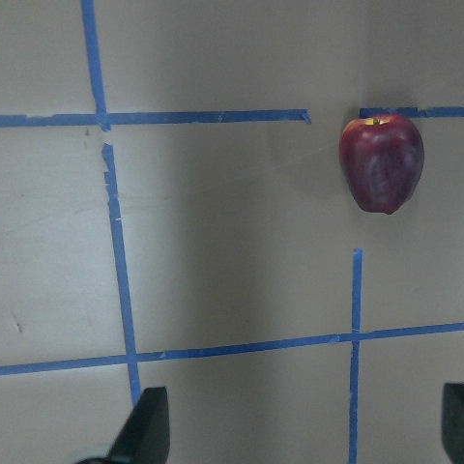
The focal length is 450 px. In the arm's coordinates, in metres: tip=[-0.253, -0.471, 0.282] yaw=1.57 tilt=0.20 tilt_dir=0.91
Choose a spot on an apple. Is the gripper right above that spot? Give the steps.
Apple: pixel (382, 147)
Going straight down, the gripper lands at: (234, 224)
Offset right in the image ≈ 0.122 m
Offset up in the image ≈ 0.074 m
Image right, in the arm's axes = (cos(yaw), sin(yaw)) = (cos(1.57), sin(1.57)) = (0.001, 1.000)
Image up, in the arm's axes = (-sin(yaw), cos(yaw)) = (-1.000, 0.001)
Move = offset right · image right + offset up · image up = 0.122 · (0.001, 1.000) + 0.074 · (-1.000, 0.001) = (-0.074, 0.122) m
Target = tip + move = (-0.253, -0.471) + (-0.074, 0.122) = (-0.327, -0.349) m
Length of the move = √((-0.074)² + 0.122²) = 0.143 m
Lined up (within 0.02 m)? 0.143 ≥ 0.02, so no
